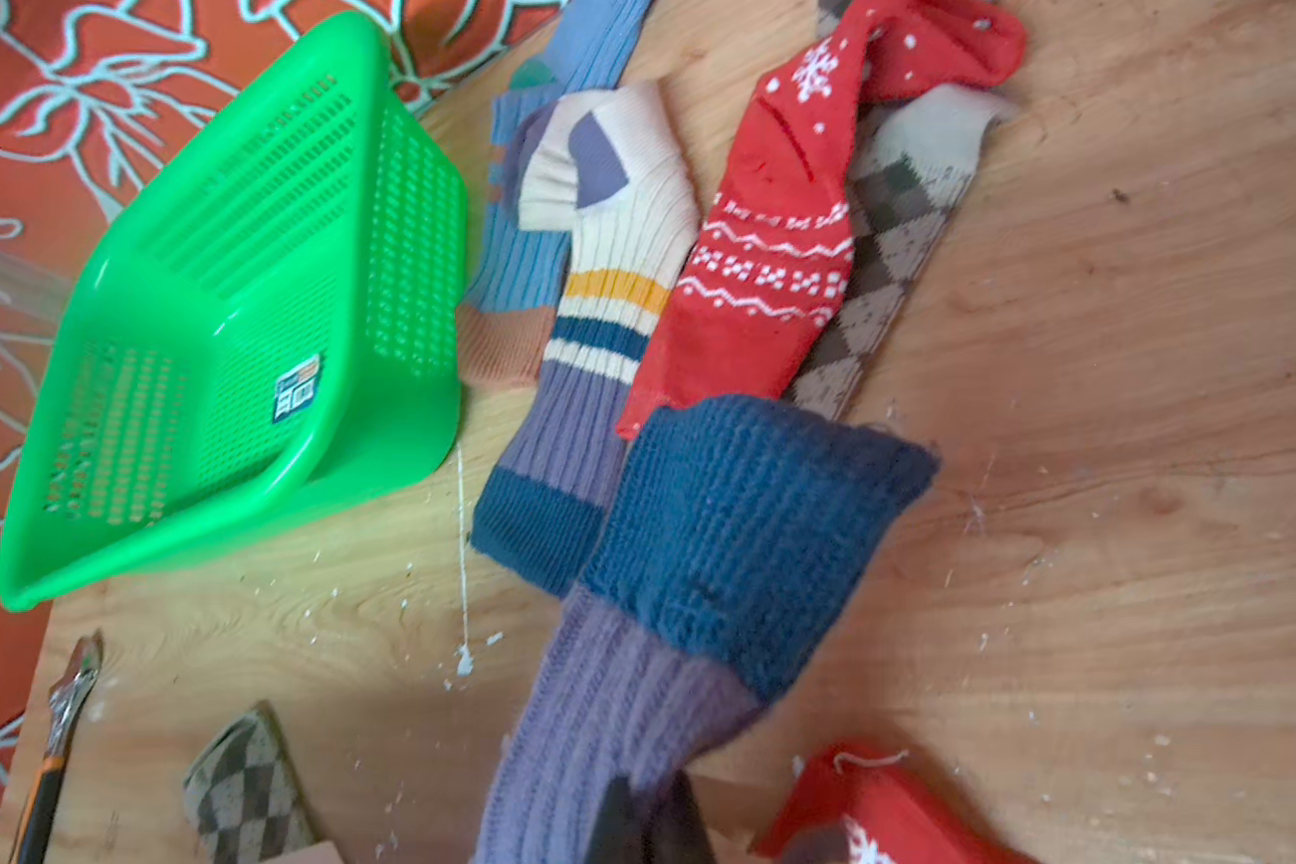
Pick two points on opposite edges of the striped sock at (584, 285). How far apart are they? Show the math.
Physical span: about 22.6 cm
Edges: (499, 560), (648, 83)
Apparent span = sqrt((648 - 499)^2 + (560 - 83)^2) = 500 px
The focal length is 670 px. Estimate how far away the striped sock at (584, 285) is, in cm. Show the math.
Distance from the camera = focal length * physical span / apparent span = 670 * 22.6 / 500 = 30.3 cm
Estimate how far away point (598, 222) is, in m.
0.337
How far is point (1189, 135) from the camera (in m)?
0.212
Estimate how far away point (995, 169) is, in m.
0.246
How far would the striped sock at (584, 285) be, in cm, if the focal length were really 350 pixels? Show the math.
Distance from the camera = focal length * physical span / apparent span = 350 * 22.6 / 500 = 15.8 cm
